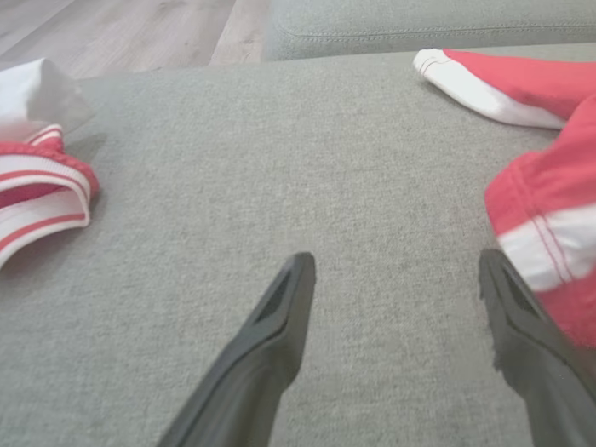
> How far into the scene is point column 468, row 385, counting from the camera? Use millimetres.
135 millimetres
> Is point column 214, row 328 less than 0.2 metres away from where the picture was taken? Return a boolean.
true
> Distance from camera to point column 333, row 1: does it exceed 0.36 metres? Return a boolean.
true
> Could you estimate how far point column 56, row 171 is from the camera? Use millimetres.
222 millimetres
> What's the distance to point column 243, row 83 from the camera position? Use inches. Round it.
14 inches
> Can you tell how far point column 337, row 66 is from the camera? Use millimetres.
352 millimetres
